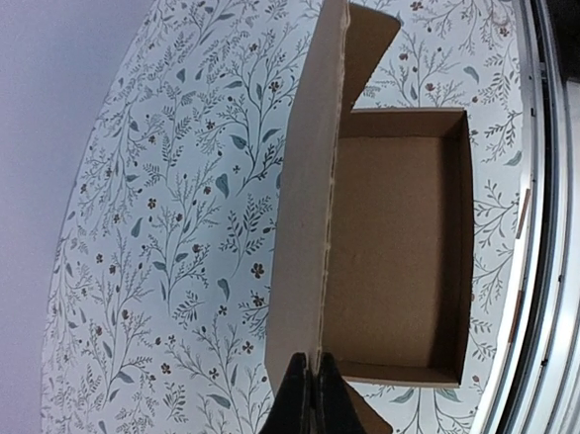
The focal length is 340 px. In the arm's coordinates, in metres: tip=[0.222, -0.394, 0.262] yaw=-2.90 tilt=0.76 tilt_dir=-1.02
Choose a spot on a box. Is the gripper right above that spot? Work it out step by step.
Box: pixel (372, 261)
Where the gripper would land: (380, 312)
Error right in the image ≈ -0.006 m
Error up in the image ≈ 0.054 m
Image right, in the arm's axes = (cos(yaw), sin(yaw)) = (cos(-2.90), sin(-2.90)) = (-0.971, -0.239)
Image up, in the arm's axes = (-sin(yaw), cos(yaw)) = (0.239, -0.971)
Move = error right × image right + error up × image up = -0.006 × (-0.971, -0.239) + 0.054 × (0.239, -0.971) = (0.019, -0.051) m
Target = tip + move = (0.222, -0.394) + (0.019, -0.051) = (0.241, -0.445) m
Length of the move = √(0.019² + (-0.051)²) = 0.054 m
Lined up (within 0.02 m)? 0.054 ≥ 0.02, so no
